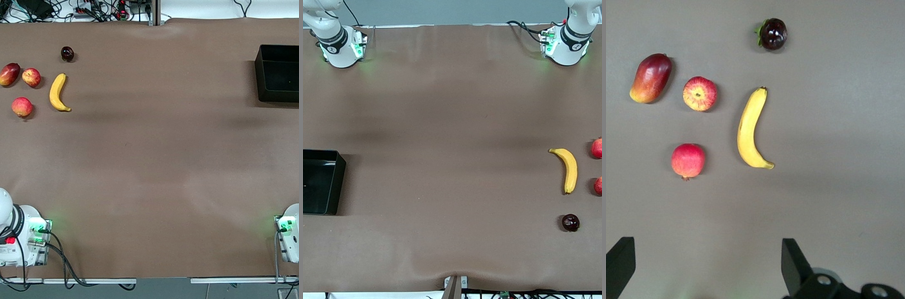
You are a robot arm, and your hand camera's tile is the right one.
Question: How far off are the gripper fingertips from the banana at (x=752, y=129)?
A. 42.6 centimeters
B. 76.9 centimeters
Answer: A.

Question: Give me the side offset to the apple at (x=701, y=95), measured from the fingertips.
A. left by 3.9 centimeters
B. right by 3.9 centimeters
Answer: A.

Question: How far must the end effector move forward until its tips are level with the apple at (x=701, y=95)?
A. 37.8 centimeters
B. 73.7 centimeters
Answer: A.

